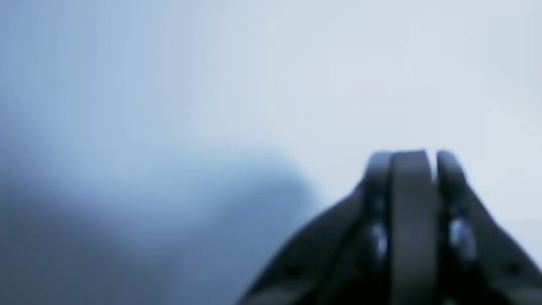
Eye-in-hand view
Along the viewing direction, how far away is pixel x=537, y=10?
around 14.7 cm
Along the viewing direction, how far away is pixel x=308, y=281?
around 7.9 cm
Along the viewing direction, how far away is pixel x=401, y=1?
around 16.6 cm
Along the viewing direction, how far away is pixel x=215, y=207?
around 19.2 cm
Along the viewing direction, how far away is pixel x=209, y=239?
around 19.2 cm
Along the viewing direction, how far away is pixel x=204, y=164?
around 19.6 cm
